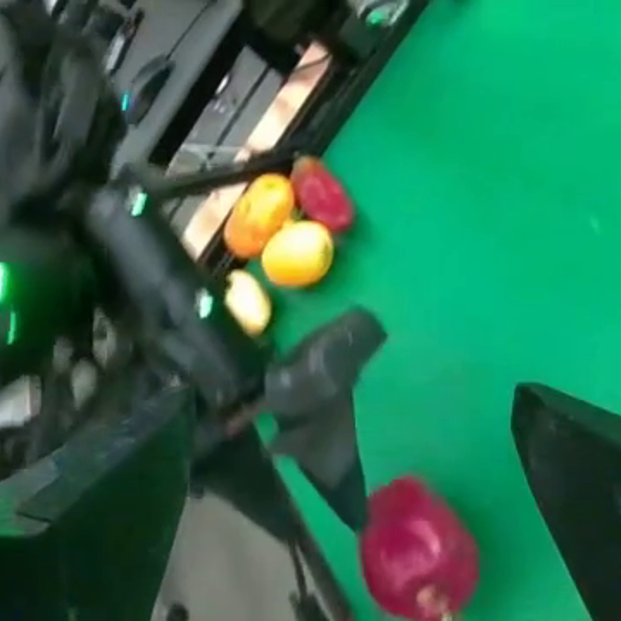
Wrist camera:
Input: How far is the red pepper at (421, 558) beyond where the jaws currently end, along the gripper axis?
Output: approximately 14.6 cm
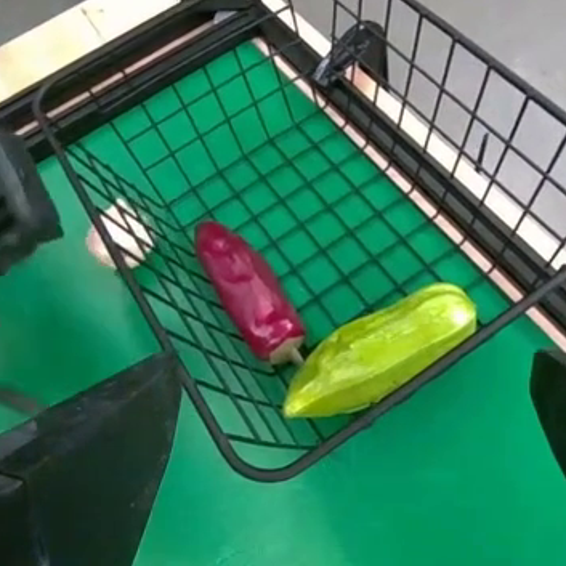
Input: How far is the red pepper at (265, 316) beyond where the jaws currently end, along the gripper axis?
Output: approximately 21.0 cm
